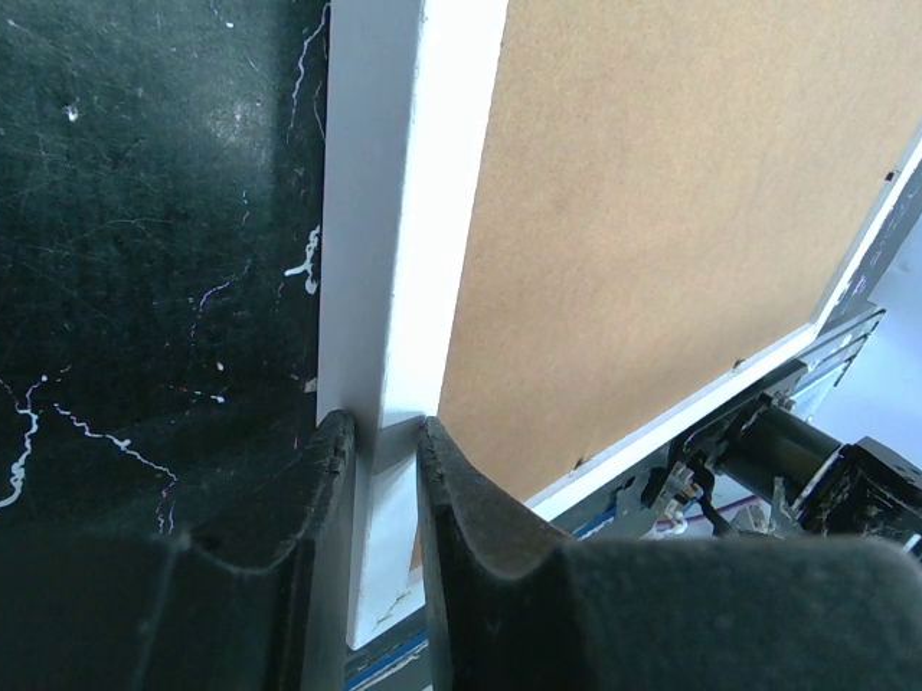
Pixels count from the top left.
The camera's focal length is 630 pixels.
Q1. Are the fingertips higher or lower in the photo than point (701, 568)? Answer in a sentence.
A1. The fingertips are higher in the photo.

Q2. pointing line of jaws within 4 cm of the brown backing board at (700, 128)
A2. no

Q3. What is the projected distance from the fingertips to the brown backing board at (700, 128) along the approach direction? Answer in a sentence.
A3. Along the tool axis, the brown backing board at (700, 128) sits beyond the tool tip by 7.7 cm.

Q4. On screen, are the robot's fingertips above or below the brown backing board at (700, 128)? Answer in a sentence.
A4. In the 2D image, the robot's fingertips are below the brown backing board at (700, 128).

